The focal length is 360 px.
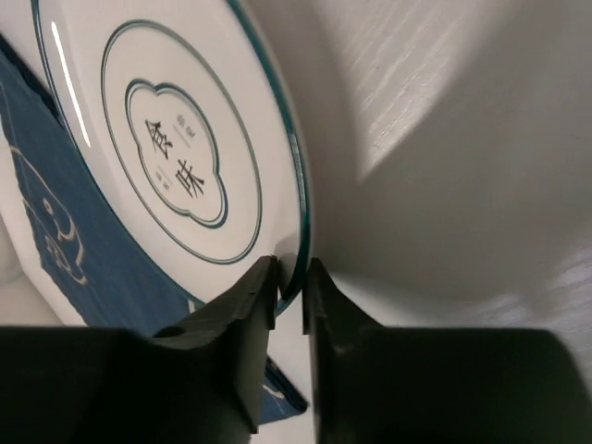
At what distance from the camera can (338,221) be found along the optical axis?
132 millimetres

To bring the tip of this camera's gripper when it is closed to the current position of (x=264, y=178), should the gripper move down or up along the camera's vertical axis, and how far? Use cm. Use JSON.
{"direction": "up", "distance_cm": 3.5}

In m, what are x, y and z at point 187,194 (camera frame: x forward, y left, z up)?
(0.186, 0.060, 0.013)

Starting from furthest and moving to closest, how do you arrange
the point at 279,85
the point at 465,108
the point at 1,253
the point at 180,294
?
the point at 1,253, the point at 180,294, the point at 279,85, the point at 465,108

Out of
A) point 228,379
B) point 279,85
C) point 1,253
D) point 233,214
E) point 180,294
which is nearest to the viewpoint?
point 228,379

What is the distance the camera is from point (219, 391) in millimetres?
61

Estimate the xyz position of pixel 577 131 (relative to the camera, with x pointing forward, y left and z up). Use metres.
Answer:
(0.076, -0.058, 0.019)

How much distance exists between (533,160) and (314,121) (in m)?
0.063

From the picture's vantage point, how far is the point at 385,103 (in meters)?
0.100

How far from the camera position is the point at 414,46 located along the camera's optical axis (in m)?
0.088

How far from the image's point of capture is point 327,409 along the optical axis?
2.38 inches

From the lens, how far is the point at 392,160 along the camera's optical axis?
10.7cm

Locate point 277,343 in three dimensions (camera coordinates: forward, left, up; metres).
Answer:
(0.206, 0.016, -0.071)

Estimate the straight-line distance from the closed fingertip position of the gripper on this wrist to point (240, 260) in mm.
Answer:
42

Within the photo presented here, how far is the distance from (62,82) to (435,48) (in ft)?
0.764

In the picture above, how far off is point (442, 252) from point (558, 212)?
33 mm

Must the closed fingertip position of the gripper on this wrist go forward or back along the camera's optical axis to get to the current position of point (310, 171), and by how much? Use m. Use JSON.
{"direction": "back", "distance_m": 0.021}

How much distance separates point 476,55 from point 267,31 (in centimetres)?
6.3

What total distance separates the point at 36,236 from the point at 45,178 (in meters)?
0.226

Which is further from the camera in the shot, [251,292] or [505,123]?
[251,292]

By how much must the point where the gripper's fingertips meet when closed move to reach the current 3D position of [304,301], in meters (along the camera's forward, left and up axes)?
(-0.002, -0.006, -0.014)

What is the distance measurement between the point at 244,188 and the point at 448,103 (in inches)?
3.49

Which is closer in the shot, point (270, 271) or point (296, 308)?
point (270, 271)

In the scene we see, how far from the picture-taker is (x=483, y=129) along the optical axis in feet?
0.286

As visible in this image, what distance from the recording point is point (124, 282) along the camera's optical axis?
341 millimetres

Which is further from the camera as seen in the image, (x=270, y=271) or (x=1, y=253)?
(x=1, y=253)

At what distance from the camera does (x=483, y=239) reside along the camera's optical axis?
100 mm
